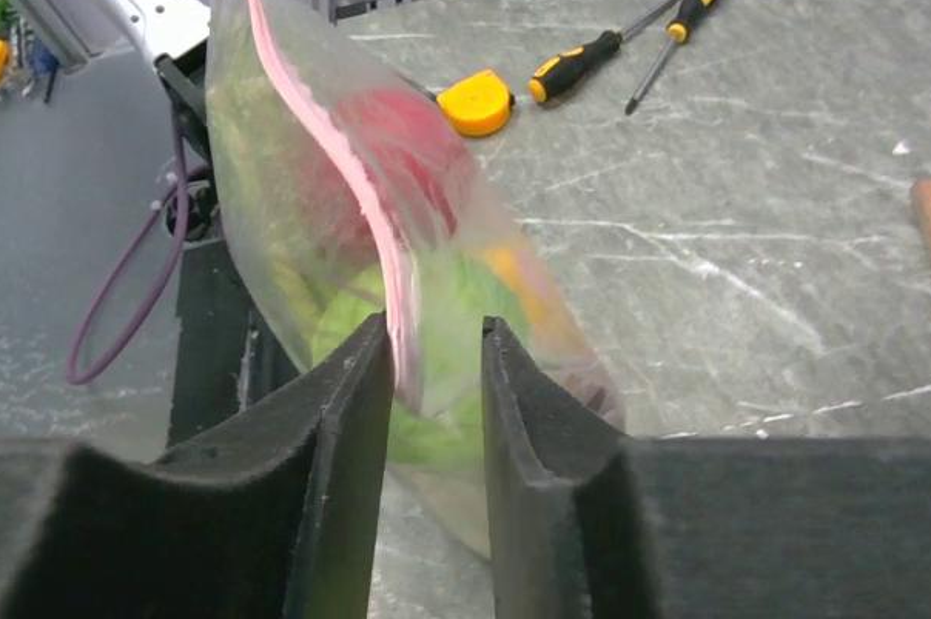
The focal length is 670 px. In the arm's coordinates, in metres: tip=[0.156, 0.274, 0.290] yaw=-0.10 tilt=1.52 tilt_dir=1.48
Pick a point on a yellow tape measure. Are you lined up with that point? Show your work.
Yellow tape measure: pixel (473, 108)
Where the gripper would land, going straight down: (536, 580)
Offset right in the picture ≈ -0.027 m
Offset up in the picture ≈ 0.364 m
Picture right, in the arm's axes = (cos(yaw), sin(yaw)) = (cos(-0.10), sin(-0.10)) = (0.995, -0.100)
Picture up, in the arm's axes = (-sin(yaw), cos(yaw)) = (0.100, 0.995)
Move = offset right · picture right + offset up · picture up = -0.027 · (0.995, -0.100) + 0.364 · (0.100, 0.995) = (0.010, 0.365) m
New position = tip + move = (0.156, 0.274) + (0.010, 0.365) = (0.166, 0.639) m
Distance to move = √(0.010² + 0.365²) = 0.365 m
Lined up (within 0.02 m)? 0.365 ≥ 0.02, so no
